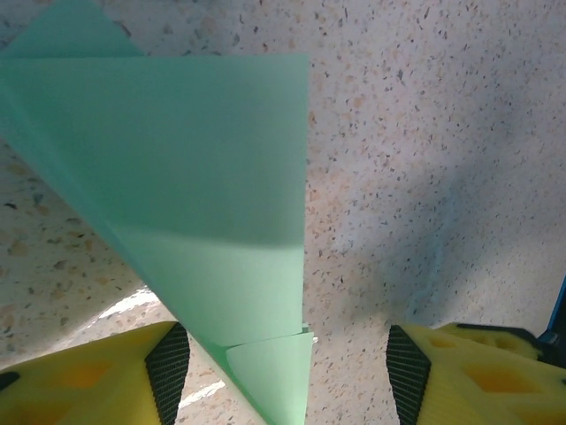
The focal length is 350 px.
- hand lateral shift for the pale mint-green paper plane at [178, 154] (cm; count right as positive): -3.1
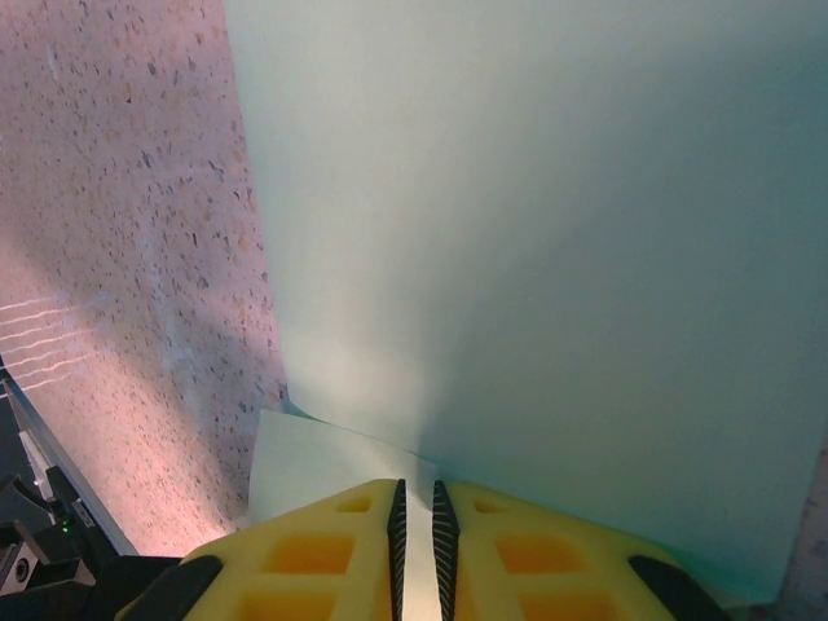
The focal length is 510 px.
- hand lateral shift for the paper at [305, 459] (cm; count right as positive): -2.9
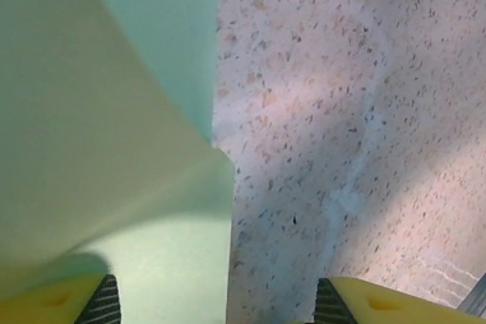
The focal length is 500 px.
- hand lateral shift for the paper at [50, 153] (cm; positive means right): -2.7
